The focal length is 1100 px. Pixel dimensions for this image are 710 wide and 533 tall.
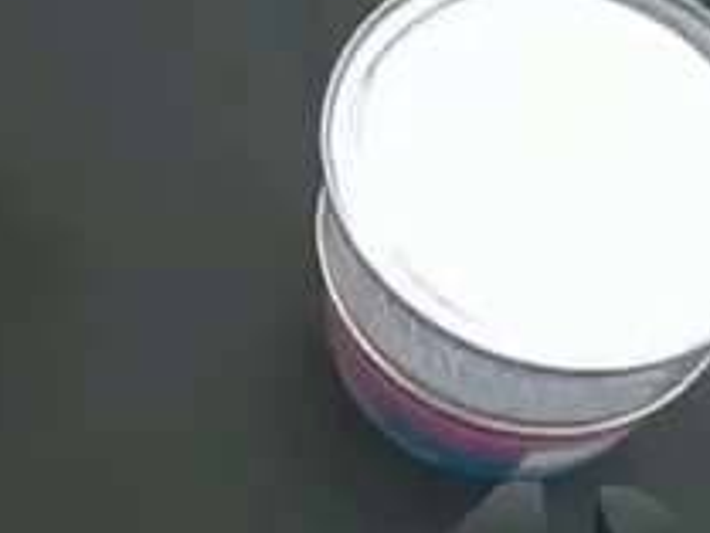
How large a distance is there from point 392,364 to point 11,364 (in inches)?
3.65

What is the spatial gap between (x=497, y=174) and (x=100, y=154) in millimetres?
119

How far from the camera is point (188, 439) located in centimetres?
24.0

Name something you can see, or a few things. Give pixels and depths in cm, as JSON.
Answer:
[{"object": "plain-lidded silver can", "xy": [548, 201], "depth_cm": 18.7}]

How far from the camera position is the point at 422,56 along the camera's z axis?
0.652 feet

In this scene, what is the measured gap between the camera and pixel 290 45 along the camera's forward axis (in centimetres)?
29.1

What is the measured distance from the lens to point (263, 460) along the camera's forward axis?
0.239 meters

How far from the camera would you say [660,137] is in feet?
0.633

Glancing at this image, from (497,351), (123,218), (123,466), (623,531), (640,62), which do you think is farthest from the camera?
(123,218)

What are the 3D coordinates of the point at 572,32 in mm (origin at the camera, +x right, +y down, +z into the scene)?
(40, -43, 203)

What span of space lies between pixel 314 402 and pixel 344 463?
0.051 ft

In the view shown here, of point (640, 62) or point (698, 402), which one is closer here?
point (640, 62)

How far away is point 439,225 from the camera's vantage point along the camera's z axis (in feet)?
0.604

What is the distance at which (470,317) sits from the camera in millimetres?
177

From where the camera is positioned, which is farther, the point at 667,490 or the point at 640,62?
the point at 667,490

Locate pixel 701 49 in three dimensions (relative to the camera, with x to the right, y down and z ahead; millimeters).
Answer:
(65, -40, 203)

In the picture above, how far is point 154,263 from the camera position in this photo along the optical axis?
0.259 meters

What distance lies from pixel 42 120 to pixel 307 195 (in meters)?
0.066
